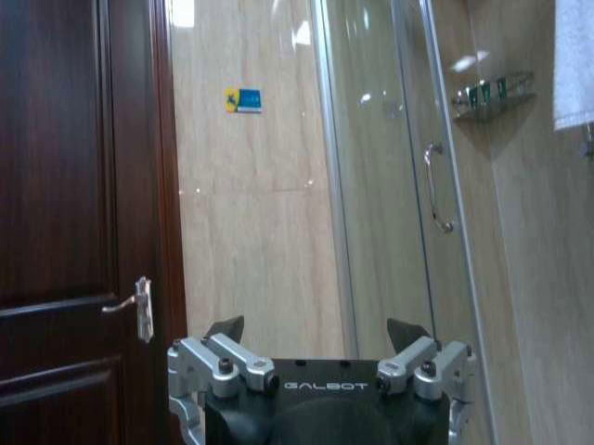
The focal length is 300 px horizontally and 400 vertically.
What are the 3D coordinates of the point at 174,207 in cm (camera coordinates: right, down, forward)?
(-37.0, -4.1, 88.0)

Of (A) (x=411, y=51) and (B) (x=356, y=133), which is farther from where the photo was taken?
(B) (x=356, y=133)

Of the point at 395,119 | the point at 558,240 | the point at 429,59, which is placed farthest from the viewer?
the point at 558,240

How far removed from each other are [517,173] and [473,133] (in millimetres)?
223

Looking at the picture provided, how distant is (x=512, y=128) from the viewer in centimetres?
130.5

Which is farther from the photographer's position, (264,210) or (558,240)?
(558,240)

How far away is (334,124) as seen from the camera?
1.089 m

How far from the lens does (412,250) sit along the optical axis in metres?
0.756

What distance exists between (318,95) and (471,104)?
72.0 cm

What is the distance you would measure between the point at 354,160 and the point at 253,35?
481 mm

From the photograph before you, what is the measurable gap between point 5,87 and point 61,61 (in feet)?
0.497

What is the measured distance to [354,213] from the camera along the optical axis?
3.457 feet

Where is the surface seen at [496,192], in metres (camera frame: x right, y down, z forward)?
(0.889, -0.116, 1.372)

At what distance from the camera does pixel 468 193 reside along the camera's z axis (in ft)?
4.256

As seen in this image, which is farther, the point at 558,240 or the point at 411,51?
the point at 558,240

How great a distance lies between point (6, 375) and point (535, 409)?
71.26 inches

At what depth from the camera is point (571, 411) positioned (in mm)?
1127

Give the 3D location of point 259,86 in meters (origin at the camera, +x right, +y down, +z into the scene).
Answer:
(-0.145, -0.360, 1.036)

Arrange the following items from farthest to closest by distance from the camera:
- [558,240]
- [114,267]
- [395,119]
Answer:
[558,240] > [114,267] > [395,119]

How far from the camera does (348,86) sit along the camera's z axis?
1.082 m

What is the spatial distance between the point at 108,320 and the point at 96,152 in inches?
15.25

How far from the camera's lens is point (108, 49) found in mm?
971

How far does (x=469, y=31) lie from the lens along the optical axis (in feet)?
4.718
